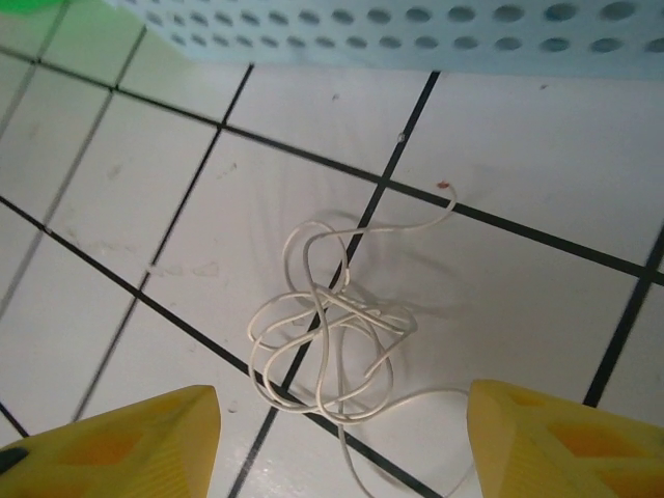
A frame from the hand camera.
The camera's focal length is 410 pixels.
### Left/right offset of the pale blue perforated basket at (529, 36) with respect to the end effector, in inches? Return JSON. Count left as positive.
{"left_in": -2.5}

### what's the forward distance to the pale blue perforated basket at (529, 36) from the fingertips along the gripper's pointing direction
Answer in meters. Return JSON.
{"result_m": 0.087}

